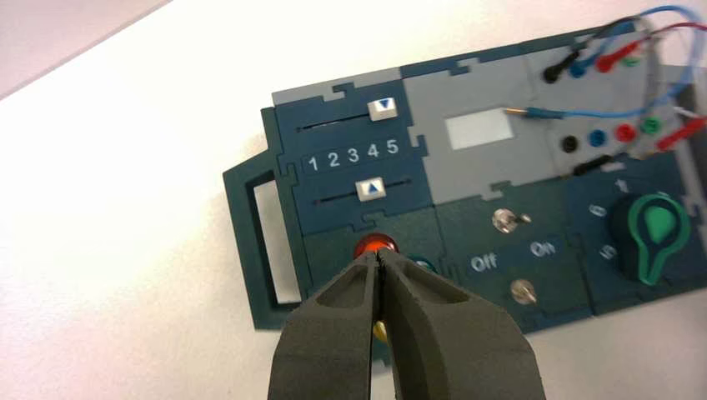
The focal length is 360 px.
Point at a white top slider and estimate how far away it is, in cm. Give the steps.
Location: (383, 108)
Endpoints: (369, 112), (396, 106)
Span in the image = sqrt((396 - 369)**2 + (112 - 106)**2) = 28 px
Physical span ~ 1.9 cm
Distance from the camera = focal length * physical span / span in the image = 360 * 1.9 / 28 = 24.4 cm
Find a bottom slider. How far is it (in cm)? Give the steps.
Location: (370, 188)
Endpoints: (356, 192), (383, 186)
Span in the image = sqrt((383 - 356)**2 + (192 - 186)**2) = 28 px
Physical span ~ 2.0 cm
Distance from the camera = focal length * physical span / span in the image = 360 * 2.0 / 28 = 25.7 cm
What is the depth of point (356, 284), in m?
0.103
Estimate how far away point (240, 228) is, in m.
0.260
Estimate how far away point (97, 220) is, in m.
0.341
